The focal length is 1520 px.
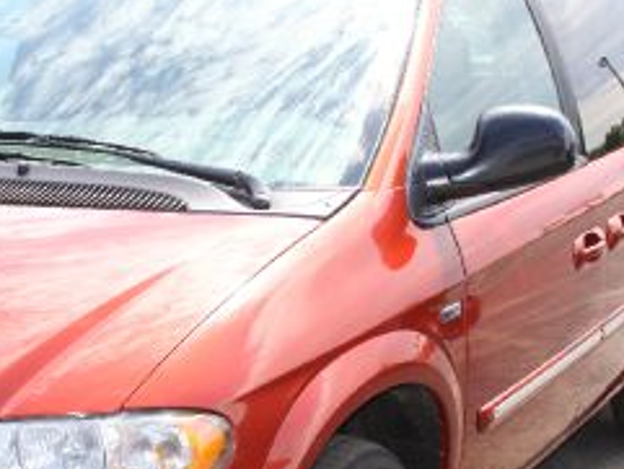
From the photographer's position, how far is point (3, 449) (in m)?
2.50

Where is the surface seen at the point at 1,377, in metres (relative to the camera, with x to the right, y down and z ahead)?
(-0.53, 0.24, 2.58)

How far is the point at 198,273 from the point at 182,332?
0.21m

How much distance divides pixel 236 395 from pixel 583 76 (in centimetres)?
231

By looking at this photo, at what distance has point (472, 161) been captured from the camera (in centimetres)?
348

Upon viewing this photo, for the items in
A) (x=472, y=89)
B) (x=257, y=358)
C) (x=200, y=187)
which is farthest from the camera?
(x=472, y=89)

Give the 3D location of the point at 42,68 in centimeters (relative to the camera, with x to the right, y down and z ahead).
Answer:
(-68, -42, 384)

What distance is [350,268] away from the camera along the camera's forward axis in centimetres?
311

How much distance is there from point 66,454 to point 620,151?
2687 millimetres

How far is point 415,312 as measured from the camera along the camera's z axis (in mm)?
3267

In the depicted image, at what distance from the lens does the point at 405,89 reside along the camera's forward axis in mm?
3581

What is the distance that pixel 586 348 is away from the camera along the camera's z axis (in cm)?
445

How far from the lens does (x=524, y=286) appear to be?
153 inches

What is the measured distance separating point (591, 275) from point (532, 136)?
3.54 feet

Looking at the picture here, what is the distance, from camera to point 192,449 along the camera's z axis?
260 cm

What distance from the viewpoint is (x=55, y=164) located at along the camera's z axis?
3482 mm

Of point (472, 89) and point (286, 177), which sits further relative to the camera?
point (472, 89)

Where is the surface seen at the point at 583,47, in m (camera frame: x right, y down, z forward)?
(0.82, -0.56, 4.74)

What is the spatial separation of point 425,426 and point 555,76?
4.66 ft

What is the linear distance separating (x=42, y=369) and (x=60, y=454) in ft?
0.53

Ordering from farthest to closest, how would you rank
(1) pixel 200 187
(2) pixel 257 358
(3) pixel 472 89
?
(3) pixel 472 89 → (1) pixel 200 187 → (2) pixel 257 358

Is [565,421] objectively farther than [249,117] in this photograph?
Yes

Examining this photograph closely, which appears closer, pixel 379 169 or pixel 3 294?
pixel 3 294
